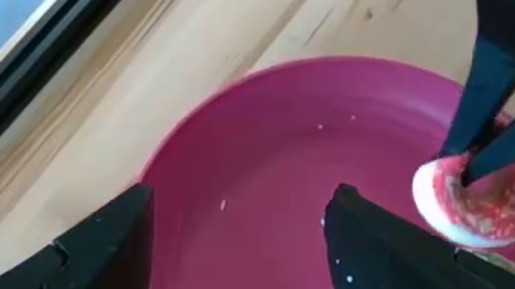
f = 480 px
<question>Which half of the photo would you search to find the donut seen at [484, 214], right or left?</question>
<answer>right</answer>
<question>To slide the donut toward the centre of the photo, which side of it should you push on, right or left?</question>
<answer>right</answer>
